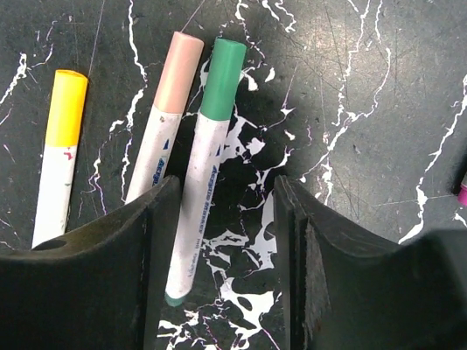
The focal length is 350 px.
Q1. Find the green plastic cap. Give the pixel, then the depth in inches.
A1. (221,76), 5.2 in

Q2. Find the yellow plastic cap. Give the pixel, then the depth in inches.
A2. (66,108), 5.4 in

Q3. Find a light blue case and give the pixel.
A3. Can't see any light blue case

